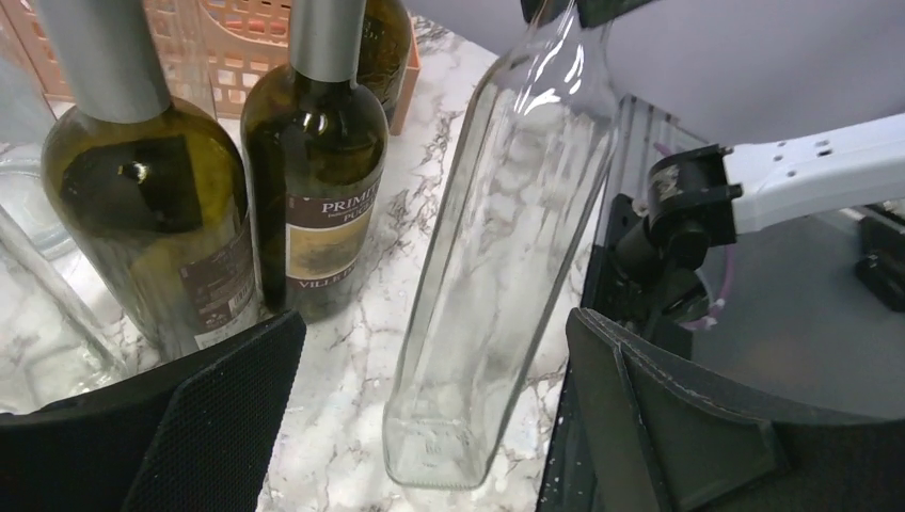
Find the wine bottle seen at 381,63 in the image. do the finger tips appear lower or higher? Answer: lower
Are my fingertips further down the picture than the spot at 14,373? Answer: no
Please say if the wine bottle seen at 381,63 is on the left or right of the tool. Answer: left
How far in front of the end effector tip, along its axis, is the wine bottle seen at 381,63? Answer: 7.3 inches
